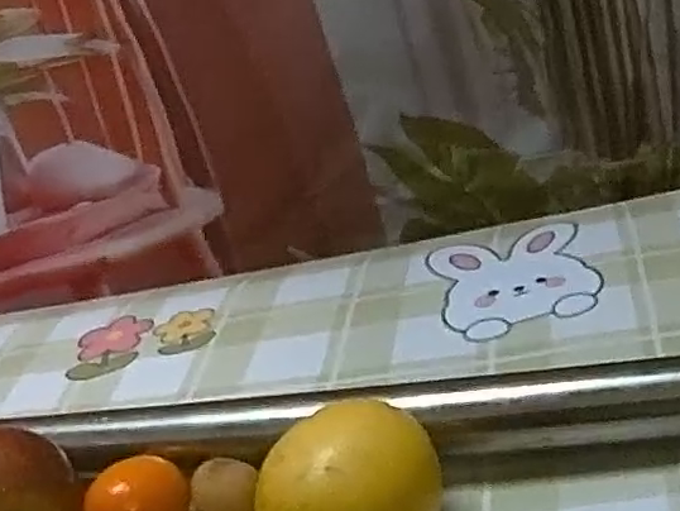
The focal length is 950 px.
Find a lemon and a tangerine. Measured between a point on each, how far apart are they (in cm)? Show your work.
Lemon: at (353, 485), depth: about 26.4 cm
Tangerine: at (135, 507), depth: about 32.2 cm
Offset in the image plane: about 6.9 cm
Depth offset = 32.2 - 26.4 = 5.8 cm
Distance = sqrt(offset in the image plane^2 + depth offset^2) = sqrt(6.9^2 + 5.8^2) = 9.0 cm
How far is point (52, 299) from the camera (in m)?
0.748
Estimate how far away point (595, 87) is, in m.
0.587
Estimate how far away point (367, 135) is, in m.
0.641
